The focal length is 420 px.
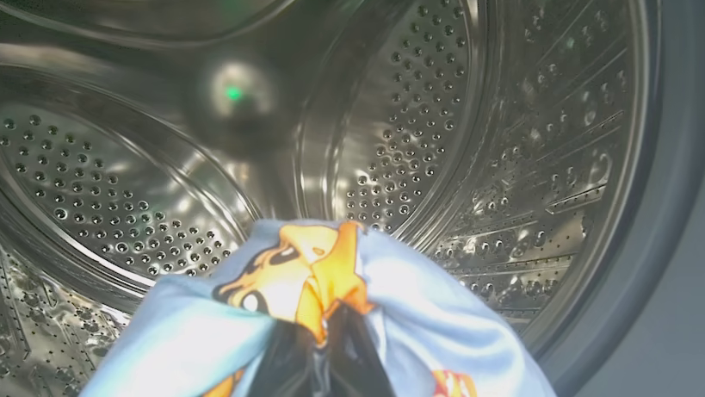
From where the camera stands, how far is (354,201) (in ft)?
1.497

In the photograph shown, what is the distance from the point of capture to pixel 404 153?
455 mm

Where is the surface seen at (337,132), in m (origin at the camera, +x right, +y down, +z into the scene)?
(-0.016, -0.065, 0.420)

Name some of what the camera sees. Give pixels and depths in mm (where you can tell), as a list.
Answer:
- clothes [384,342]
- steel drum [126,188]: 393 mm

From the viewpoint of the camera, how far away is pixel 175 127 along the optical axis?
38.6 cm

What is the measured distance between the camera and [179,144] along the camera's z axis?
0.392 meters

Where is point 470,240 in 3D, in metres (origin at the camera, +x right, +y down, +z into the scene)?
(0.124, 0.045, 0.454)

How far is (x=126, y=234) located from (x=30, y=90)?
15.1 cm

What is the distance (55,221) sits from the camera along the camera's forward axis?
381 mm

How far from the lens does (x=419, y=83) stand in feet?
1.383

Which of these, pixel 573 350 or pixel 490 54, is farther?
pixel 490 54

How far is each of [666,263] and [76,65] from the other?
41.8cm

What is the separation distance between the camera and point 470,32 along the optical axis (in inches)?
16.19

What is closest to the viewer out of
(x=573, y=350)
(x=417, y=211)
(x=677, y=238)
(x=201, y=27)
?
(x=677, y=238)

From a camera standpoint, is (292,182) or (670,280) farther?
(292,182)

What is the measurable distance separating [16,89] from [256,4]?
8.43 inches

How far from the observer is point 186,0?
34.1cm

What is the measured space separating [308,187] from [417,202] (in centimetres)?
13.3
